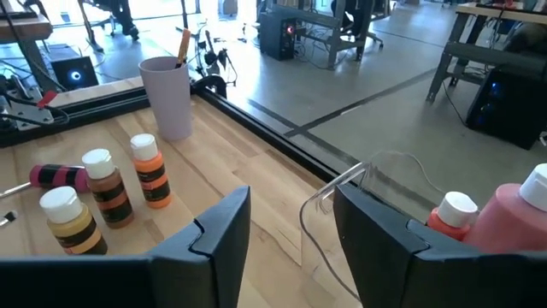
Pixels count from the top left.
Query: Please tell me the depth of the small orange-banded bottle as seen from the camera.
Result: 0.326 metres.
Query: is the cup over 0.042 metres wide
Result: Yes.
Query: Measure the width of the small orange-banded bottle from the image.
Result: 0.031 metres.
